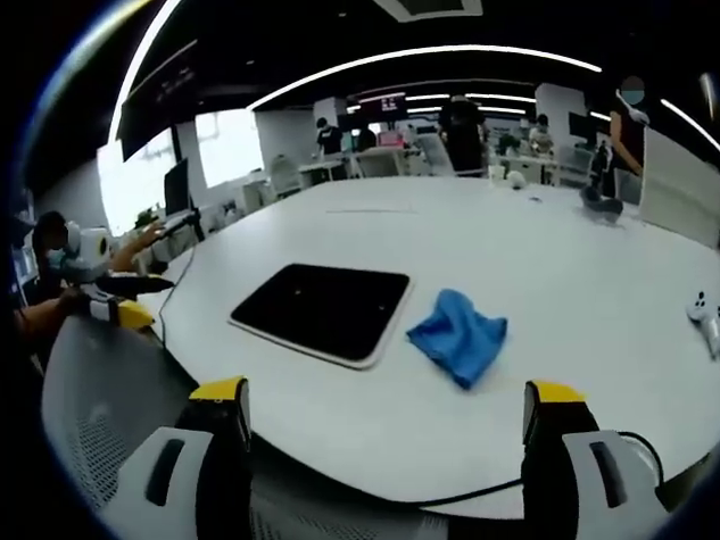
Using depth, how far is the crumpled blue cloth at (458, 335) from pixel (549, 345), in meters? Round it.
0.1m.

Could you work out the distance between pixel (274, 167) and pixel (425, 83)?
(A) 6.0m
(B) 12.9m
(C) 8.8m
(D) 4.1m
(D) 4.1m

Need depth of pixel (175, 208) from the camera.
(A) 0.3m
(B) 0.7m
(B) 0.7m

